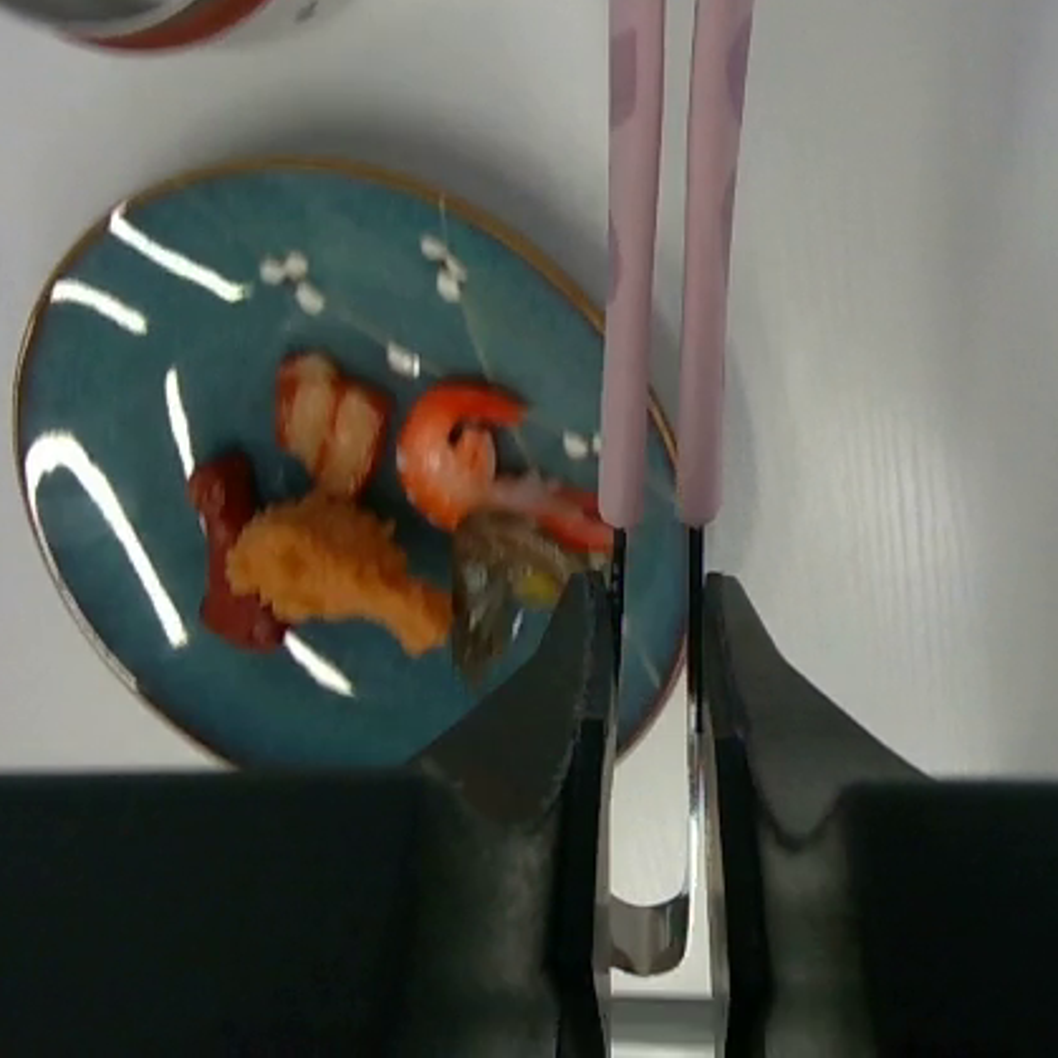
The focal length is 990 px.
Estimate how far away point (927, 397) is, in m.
0.270
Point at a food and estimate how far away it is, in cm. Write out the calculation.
Pixel: (319, 559)
Edges: (246, 526), (447, 626)
Size in the image = √((447 - 246)² + (626 - 526)²) = 225 px
Real size ≈ 6.4 cm
Distance from the camera = focal length · real size / size in the image = 990 · 6.4 / 225 = 28.2 cm
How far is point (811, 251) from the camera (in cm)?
26.1
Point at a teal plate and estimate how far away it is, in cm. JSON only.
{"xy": [167, 319], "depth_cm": 28.6}
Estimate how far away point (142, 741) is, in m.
0.380
